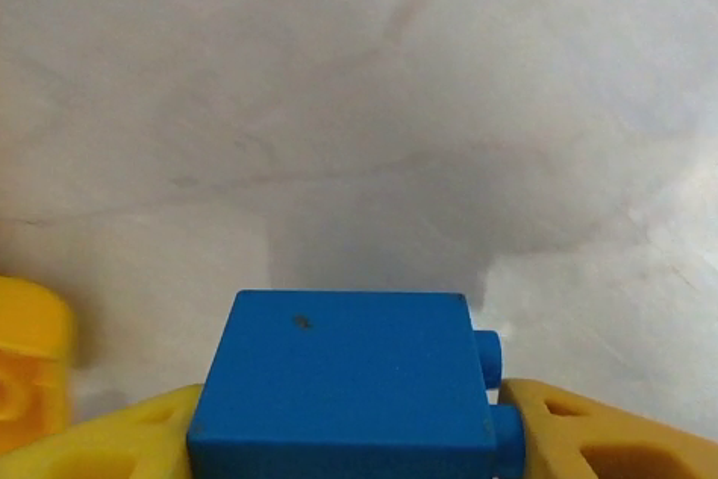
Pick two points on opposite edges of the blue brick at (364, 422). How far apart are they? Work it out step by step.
Actual size ≈ 4.3 cm
Endpoints: (193, 422), (518, 422)
Size in the image = 518 - 193 = 325 px
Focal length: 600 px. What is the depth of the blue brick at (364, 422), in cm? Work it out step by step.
Depth = focal length * actual size / size in the image = 600 * 4.3 / 325 = 7.9 cm
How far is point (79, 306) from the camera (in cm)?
13.4
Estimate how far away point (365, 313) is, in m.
0.097
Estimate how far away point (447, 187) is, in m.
0.110
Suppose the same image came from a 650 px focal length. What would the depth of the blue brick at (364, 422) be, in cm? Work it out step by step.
Depth = focal length * actual size / size in the image = 650 * 4.3 / 325 = 8.6 cm
